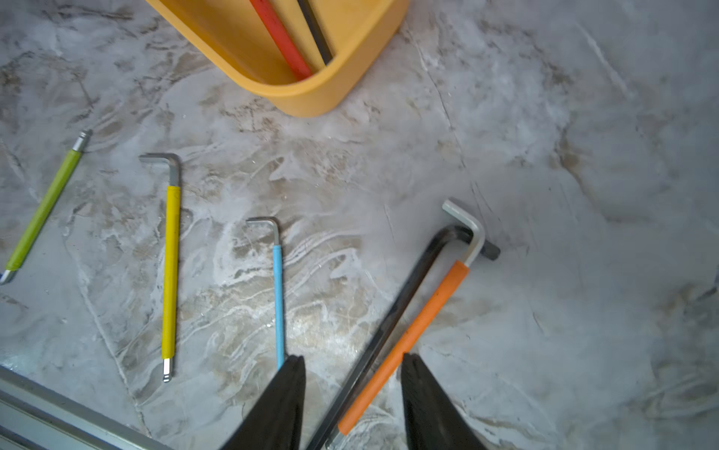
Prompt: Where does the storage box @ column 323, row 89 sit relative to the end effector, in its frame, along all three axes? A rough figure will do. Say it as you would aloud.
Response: Left by two centimetres / up by nine centimetres / forward by eleven centimetres.

